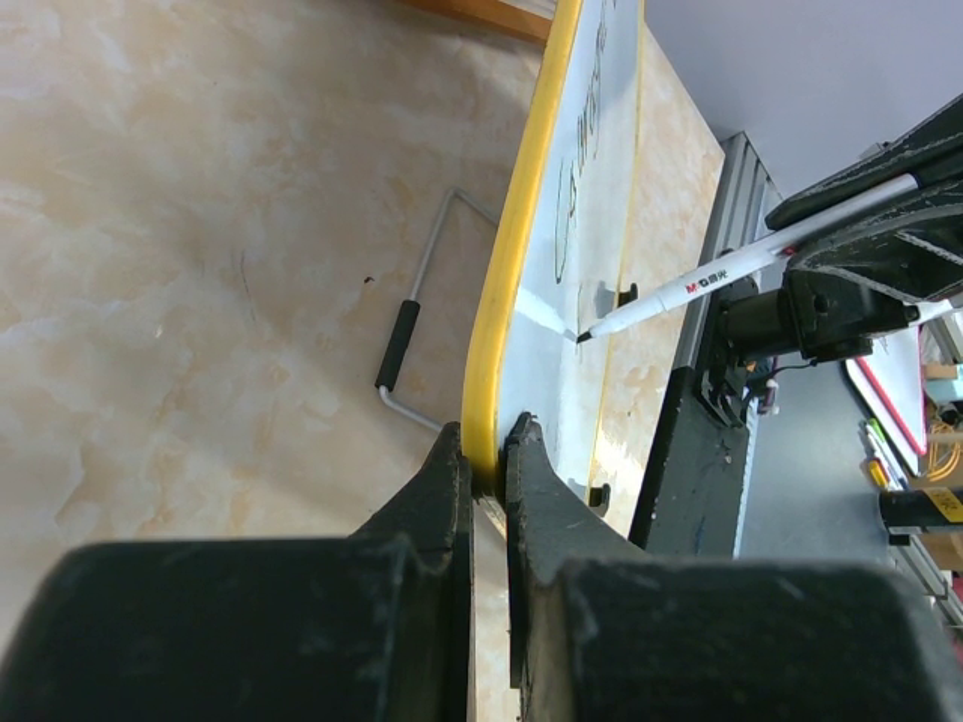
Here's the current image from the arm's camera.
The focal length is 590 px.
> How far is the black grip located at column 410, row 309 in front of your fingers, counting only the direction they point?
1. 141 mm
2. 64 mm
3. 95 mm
1. 141 mm
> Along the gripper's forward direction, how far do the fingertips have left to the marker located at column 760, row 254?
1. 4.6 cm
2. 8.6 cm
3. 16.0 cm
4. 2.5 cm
2. 8.6 cm
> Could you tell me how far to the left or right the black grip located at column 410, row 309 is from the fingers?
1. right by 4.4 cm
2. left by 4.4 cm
2. left by 4.4 cm
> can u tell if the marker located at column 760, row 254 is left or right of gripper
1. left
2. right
2. right
